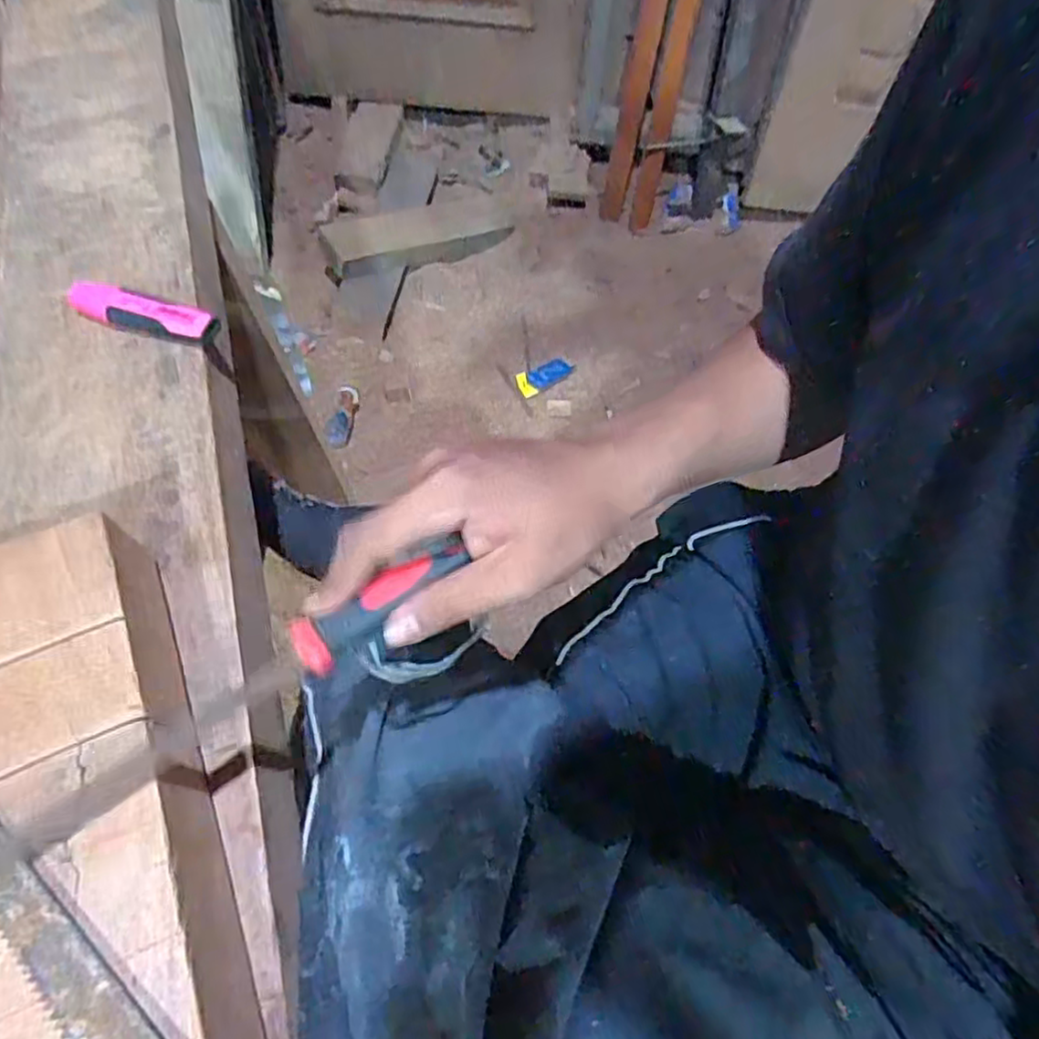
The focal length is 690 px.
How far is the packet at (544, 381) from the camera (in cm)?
143.6
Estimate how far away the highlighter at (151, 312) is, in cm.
46.3
